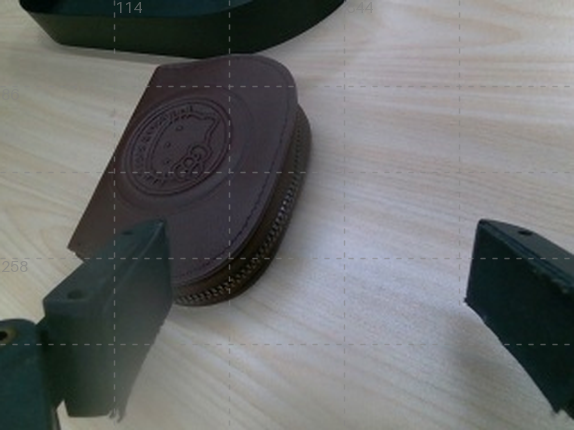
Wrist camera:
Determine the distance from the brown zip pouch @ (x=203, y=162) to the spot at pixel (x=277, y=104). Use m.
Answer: 0.037 m
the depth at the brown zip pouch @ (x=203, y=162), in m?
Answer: 0.154 m
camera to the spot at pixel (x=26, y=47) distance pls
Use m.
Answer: 0.331 m
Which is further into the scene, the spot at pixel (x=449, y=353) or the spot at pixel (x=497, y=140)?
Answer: the spot at pixel (x=497, y=140)
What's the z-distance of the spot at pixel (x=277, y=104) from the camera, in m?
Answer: 0.155 m
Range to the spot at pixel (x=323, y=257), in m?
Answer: 0.150 m
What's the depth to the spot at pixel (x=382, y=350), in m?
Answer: 0.128 m
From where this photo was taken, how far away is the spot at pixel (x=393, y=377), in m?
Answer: 0.123 m
